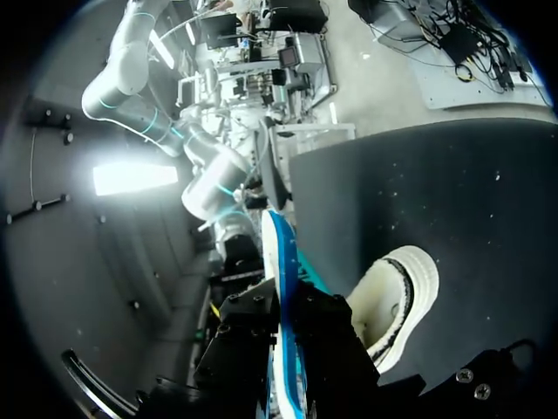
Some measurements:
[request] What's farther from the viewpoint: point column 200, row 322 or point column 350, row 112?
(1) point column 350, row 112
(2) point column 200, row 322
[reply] 2
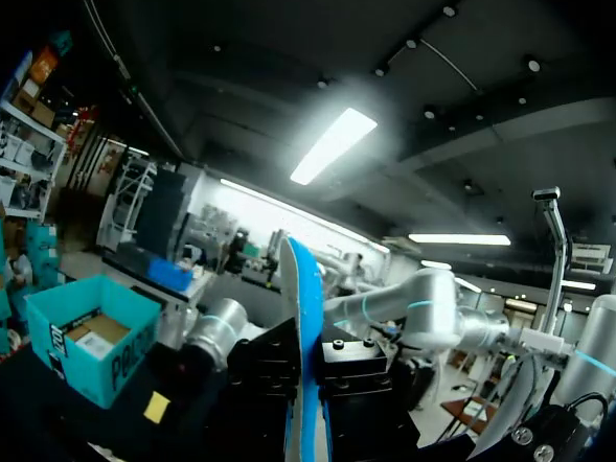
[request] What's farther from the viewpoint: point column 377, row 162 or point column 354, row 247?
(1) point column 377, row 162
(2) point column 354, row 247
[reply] 2
